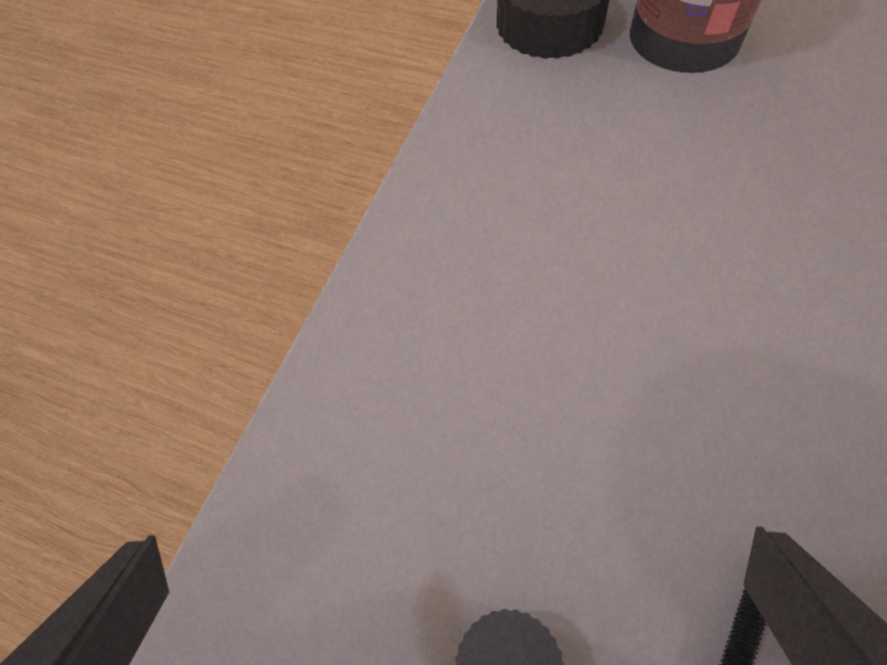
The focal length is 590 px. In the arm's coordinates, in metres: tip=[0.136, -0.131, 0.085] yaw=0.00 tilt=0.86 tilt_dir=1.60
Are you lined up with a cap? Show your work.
Cap: at (551, 25)
Going straight down, the gripper lands at: (465, 593)
Gap right in the picture ~ 0.046 m
Gap up in the picture ~ 0.231 m
Picture right, in the arm's axes = (cos(yaw), sin(yaw)) = (cos(0.00), sin(0.00)) = (1.000, 0.000)
Picture up, in the arm's axes = (-sin(yaw), cos(yaw)) = (0.000, 1.000)
Move = gap right * picture right + gap up * picture up = 0.046 * (1.000, 0.000) + 0.231 * (0.000, 1.000) = (0.046, 0.231) m
New position = tip + move = (0.136, -0.131) + (0.046, 0.231) = (0.182, 0.100) m
Length of the move = sqrt(0.046**2 + 0.231**2) = 0.236 m
Lined up (within 0.02 m)? 0.236 >= 0.02, so no
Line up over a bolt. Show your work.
Bolt: at (744, 633)
Going straight down, the gripper lands at: (465, 593)
Gap right in the picture ~ 0.075 m
Gap up in the picture ~ -0.012 m
Picture right, in the arm's axes = (cos(yaw), sin(yaw)) = (cos(0.00), sin(0.00)) = (1.000, 0.000)
Picture up, in the arm's axes = (-sin(yaw), cos(yaw)) = (0.000, 1.000)
Move = gap right * picture right + gap up * picture up = 0.075 * (1.000, 0.000) + (-0.012) * (0.000, 1.000) = (0.075, -0.012) m
New position = tip + move = (0.136, -0.131) + (0.075, -0.012) = (0.211, -0.143) m
Length of the move = sqrt(0.075**2 + (-0.012)**2) = 0.076 m
Already lined up (within 0.02 m)? 0.076 >= 0.02, so no
